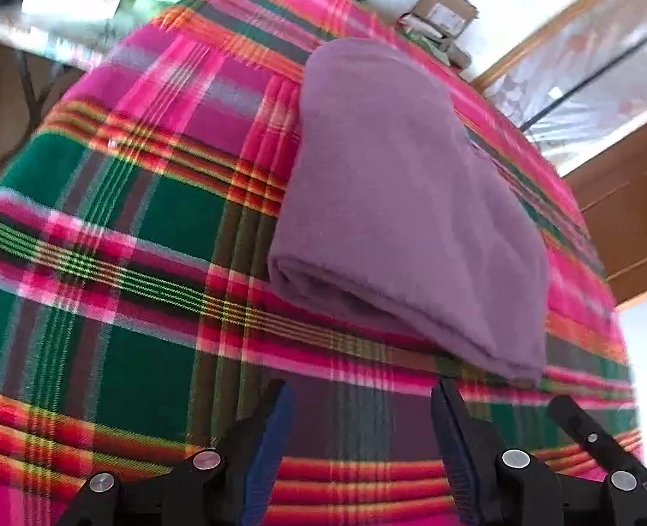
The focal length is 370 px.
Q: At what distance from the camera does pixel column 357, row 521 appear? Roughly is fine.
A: 6 inches
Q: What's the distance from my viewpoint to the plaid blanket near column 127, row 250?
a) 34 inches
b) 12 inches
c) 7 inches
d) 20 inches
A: c
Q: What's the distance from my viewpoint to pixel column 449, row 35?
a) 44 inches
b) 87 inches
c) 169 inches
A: a
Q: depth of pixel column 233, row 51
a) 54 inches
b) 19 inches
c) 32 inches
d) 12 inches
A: d
